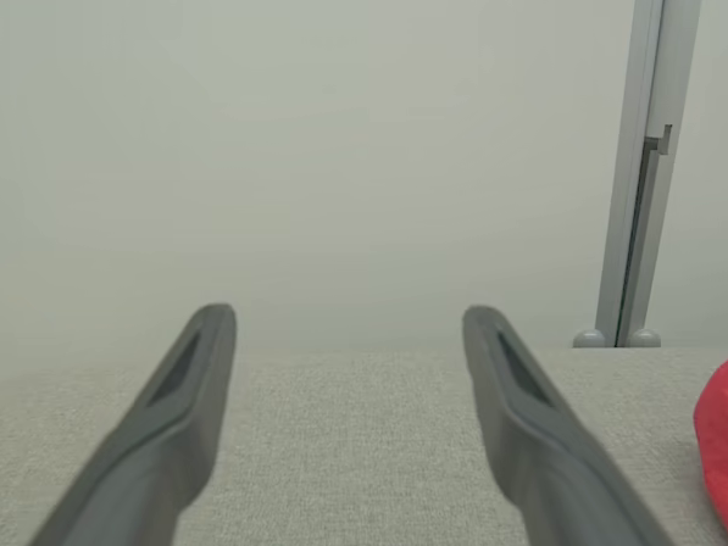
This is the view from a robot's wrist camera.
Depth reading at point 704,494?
30.5 cm or so.
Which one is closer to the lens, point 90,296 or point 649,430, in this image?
It looks like point 649,430 is nearer.
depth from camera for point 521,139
Its depth is about 69.0 cm.
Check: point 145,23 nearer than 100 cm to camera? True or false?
true
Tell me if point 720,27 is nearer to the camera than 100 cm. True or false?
true
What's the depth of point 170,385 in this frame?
Maybe 8.7 cm.
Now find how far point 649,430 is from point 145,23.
That's roughly 64.0 cm.
